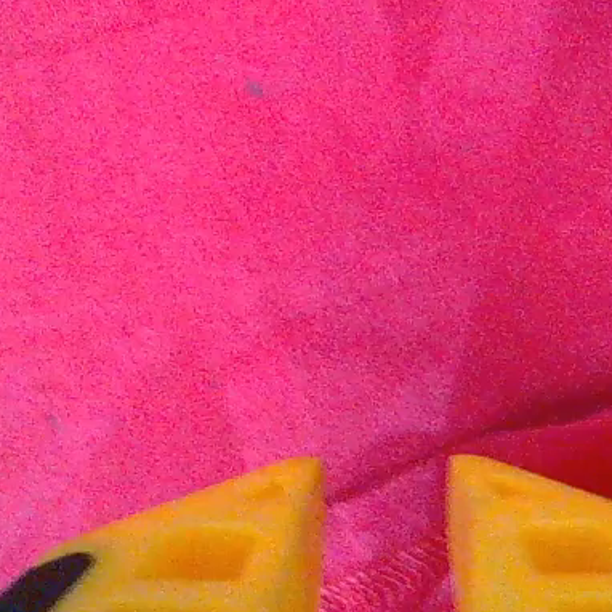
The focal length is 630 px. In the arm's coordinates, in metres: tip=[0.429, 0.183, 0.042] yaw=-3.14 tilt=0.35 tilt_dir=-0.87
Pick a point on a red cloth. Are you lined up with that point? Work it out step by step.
Red cloth: pixel (380, 170)
Where the gripper would land: (411, 426)
Error right in the picture ≈ -0.006 m
Error up in the picture ≈ 0.045 m
Picture right, in the arm's axes = (cos(yaw), sin(yaw)) = (cos(-3.14), sin(-3.14)) = (-1.000, -0.002)
Picture up, in the arm's axes = (-sin(yaw), cos(yaw)) = (0.002, -1.000)
Move = error right * picture right + error up * picture up = -0.006 * (-1.000, -0.002) + 0.045 * (0.002, -1.000) = (0.006, -0.045) m
New position = tip + move = (0.429, 0.183) + (0.006, -0.045) = (0.435, 0.138) m
Length of the move = sqrt(0.006^2 + (-0.045)^2) = 0.045 m
Lined up (within 0.02 m)? 0.045 >= 0.02, so no
